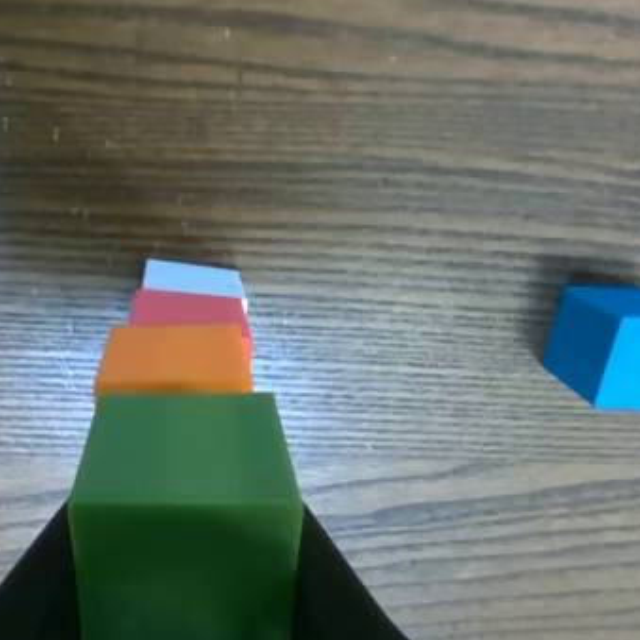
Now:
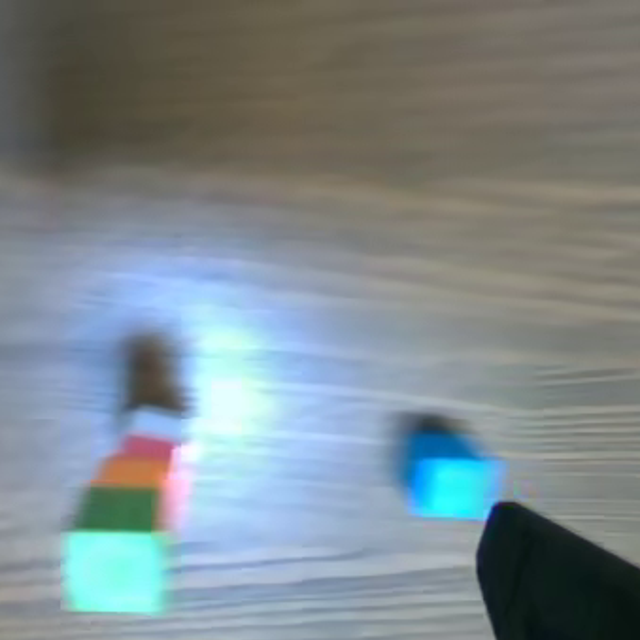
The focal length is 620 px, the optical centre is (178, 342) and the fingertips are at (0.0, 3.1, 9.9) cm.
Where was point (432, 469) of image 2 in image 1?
[624, 332]
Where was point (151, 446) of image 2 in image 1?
[187, 300]
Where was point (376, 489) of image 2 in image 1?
[507, 374]
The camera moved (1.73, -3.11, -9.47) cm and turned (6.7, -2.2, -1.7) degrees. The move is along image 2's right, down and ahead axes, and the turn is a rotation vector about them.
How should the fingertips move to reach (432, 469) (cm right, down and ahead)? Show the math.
Match in image 1: (624, 332)
Lens distortion: small
Corrected for the turn = (624, 332) rotated by (-6.7, 2.2, 1.7) degrees = (663, 420)
Disparity in x = 663 - 432 = 231 px
Pixels from centre = 663 - 178 = 485 px
Depth = (focal length * move right - pixels from centre * move ahead) / disparity = (620 * 1.73 - 485 * (-9.47)) / 231 = (1072.6 - (-4592.95)) / 231 = 5665.55 / 231 = 24.5 cm
Right of the camera = (x - centre x) * depth / focal length = (432 - 178) * 24.5 / 620 = 10.0 cm
Down from the camera = (y - centre y) * depth / focal length = (469 - 342) * 24.5 / 620 = 5.0 cm
From the fingertips = (right, down, depth) - fingertips = (10.0, 5.0, 24.5) - (0.0, 3.1, 9.9) = (10.0, 1.9, 14.6) cm
Would closing now pinch that exact spot? no
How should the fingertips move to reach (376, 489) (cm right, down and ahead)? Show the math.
Match in image 1: (507, 374)
Lens distortion: small
Corrected for the turn = (507, 374) rotated by (-6.7, 2.2, 1.7) degrees = (541, 460)
Disparity in x = 541 - 376 = 165 px
Pixels from centre = 541 - 178 = 363 px
Depth = (focal length * move right - pixels from centre * move ahead) / disparity = (620 * 1.73 - 363 * (-9.47)) / 165 = (1072.6 - (-3437.61)) / 165 = 4510.21 / 165 = 27.3 cm
Right of the camera = (x - centre x) * depth / focal length = (376 - 178) * 27.3 / 620 = 8.7 cm
Down from the camera = (y - centre y) * depth / focal length = (489 - 342) * 27.3 / 620 = 6.5 cm
From the fingertips = (right, down, depth) - fingertips = (8.7, 6.5, 27.3) - (0.0, 3.1, 9.9) = (8.7, 3.4, 17.4) cm
Would closing now pinch that exact spot? no
